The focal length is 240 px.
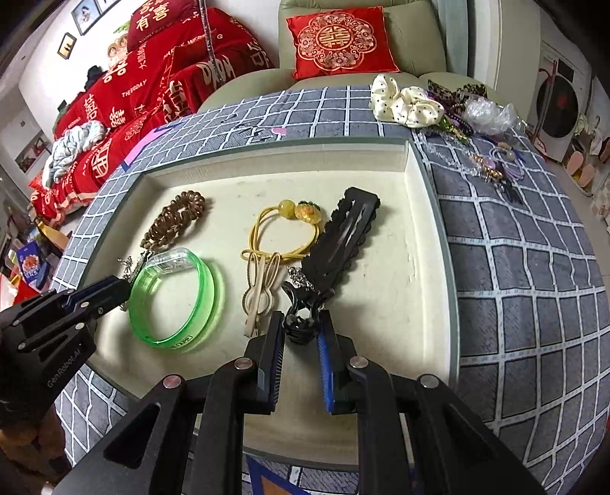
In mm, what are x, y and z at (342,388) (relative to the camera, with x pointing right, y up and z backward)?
(15, -43, -70)

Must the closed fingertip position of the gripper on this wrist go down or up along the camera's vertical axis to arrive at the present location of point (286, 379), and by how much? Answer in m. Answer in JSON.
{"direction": "down", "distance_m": 0.029}

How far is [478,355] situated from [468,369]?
0.035ft

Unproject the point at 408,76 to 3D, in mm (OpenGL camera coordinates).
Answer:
(394, 663, -579)

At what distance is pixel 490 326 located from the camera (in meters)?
0.106

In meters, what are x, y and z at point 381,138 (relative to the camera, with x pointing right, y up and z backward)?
(0.067, 0.098, -0.163)

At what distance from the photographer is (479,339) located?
0.344 ft

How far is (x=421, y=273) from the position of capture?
13.2 cm

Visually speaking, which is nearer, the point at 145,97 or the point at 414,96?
the point at 414,96

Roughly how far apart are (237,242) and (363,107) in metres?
0.252

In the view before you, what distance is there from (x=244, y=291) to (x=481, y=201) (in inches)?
7.99

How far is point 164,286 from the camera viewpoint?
0.165 meters

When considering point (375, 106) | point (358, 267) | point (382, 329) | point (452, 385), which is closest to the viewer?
point (452, 385)

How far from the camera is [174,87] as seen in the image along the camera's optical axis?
2.005 feet

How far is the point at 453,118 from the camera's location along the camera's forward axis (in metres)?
0.218

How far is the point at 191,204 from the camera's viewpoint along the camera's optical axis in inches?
7.57

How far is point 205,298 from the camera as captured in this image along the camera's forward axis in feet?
0.467

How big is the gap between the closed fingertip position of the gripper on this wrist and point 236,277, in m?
0.057

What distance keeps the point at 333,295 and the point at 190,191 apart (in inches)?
6.32

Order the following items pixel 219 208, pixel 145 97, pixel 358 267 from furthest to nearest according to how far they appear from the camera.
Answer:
pixel 145 97
pixel 219 208
pixel 358 267

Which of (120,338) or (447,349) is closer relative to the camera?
(447,349)

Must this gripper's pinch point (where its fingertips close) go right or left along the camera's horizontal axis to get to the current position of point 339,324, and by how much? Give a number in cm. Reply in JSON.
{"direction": "right", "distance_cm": 2.2}

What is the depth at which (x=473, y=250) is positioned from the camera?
0.133m

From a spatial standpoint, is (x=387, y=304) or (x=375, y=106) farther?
(x=375, y=106)

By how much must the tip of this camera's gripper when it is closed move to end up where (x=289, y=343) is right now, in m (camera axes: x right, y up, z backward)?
(-0.007, -0.011, 0.001)

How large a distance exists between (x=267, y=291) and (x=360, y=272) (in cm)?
5.9

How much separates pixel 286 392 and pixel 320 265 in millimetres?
77
